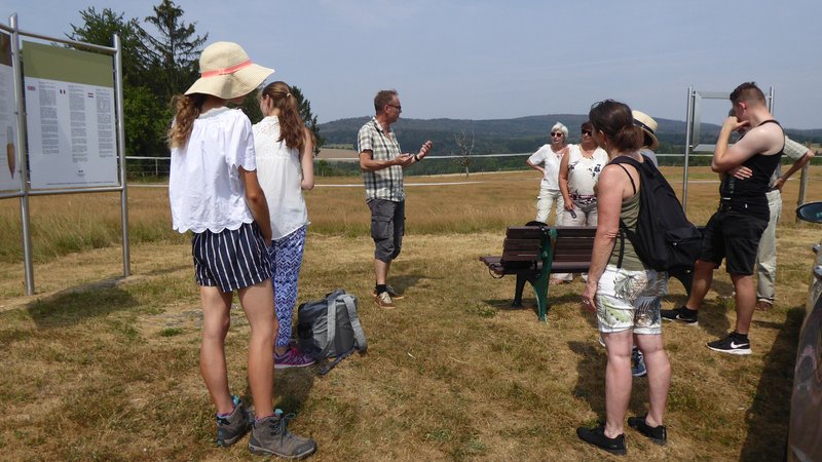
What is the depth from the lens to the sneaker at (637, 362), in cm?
407.4
